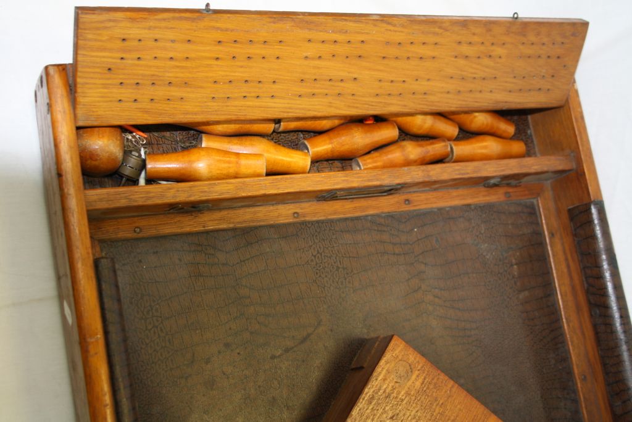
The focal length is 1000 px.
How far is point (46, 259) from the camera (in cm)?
81.2
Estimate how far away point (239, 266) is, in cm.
80.6
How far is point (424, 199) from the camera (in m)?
0.87
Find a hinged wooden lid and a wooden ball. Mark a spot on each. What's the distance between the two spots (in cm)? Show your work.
Hinged wooden lid: pixel (313, 64), depth ≈ 76.2 cm
Wooden ball: pixel (100, 150), depth ≈ 73.6 cm
Difference in the image plane ≈ 17.0 cm
Depth difference = 76.2 − 73.6 = 2.6 cm
Straight-line distance = √(difference in the image plane² + depth difference²) = √(17.0² + 2.6²) = 17.2 cm
